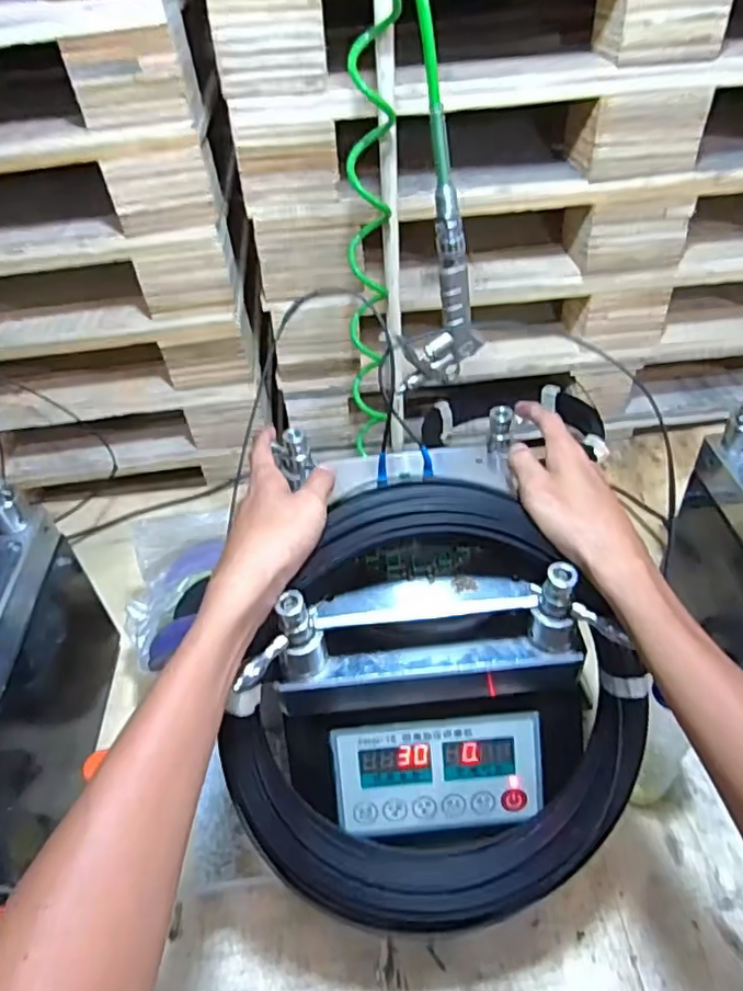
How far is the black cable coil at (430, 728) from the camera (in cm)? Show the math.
Opposite edges: (433, 477), (433, 932)
Physical size across the line of sight ≈ 31.4 cm
Size in the image = 932 - 477 = 455 px
Focal length ≈ 640 px
Distance = focal length · physical size / size in the image = 640 · 31.4 / 455 = 44.2 cm
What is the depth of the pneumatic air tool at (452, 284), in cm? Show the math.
Opposite edges: (439, 184), (444, 382)
Physical size across the line of sight ≈ 17.5 cm
Size in the image = √((444 - 439)² + (382 - 184)²) = 198 px
Distance = focal length · physical size / size in the image = 640 · 17.5 / 198 = 56.6 cm
